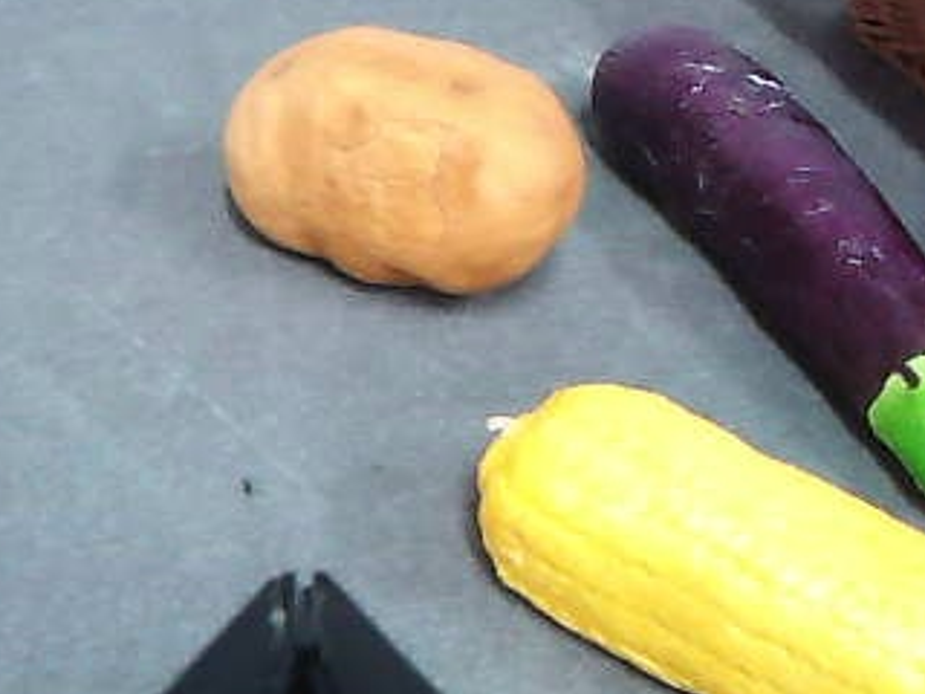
How far away from the fingertips is the orange-brown potato? Approx. 183 millimetres.
What offset, measured in the gripper's frame, separates the fingertips from the yellow corn cob? 87 millimetres right, 43 millimetres down, 67 millimetres forward.
teleop check: sideways distance from claw to the purple eggplant? 117 millimetres right.
Distance from the jaw tips to the purple eggplant along the approach axis? Approx. 187 millimetres.
